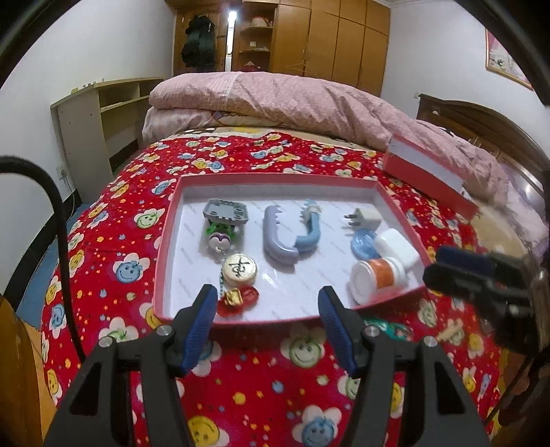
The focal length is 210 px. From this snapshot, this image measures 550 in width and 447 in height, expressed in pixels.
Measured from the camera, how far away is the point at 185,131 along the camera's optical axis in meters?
0.621

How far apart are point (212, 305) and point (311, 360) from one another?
9.9 centimetres

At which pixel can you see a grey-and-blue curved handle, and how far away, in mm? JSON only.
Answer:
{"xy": [271, 233], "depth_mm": 208}

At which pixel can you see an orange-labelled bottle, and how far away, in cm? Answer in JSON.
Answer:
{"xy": [375, 277], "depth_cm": 15.9}

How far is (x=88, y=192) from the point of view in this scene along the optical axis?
3.331ft

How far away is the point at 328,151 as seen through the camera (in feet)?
1.588

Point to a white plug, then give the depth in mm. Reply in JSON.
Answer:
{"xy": [366, 218], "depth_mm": 229}

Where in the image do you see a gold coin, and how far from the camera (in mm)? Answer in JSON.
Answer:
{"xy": [239, 268], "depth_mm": 184}

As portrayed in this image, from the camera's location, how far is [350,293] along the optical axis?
19.0 centimetres

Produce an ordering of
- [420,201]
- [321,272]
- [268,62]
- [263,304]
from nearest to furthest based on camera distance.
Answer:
1. [263,304]
2. [321,272]
3. [420,201]
4. [268,62]

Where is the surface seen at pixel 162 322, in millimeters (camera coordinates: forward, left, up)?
(129, 74, -63)

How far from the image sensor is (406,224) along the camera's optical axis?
0.232 m

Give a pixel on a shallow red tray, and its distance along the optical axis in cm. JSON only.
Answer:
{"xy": [165, 241], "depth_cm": 17.6}

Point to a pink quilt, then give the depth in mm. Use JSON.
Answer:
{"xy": [292, 100], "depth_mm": 628}

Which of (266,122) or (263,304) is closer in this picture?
(263,304)

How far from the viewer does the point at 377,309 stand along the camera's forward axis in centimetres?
18.1

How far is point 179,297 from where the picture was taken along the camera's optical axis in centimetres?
16.8

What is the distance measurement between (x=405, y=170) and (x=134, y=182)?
544 millimetres

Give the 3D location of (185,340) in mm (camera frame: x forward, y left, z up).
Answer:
(71, 32, -41)

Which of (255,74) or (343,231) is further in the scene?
(255,74)

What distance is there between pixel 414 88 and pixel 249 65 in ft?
7.436

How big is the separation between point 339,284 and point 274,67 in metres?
2.874

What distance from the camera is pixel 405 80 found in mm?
1686
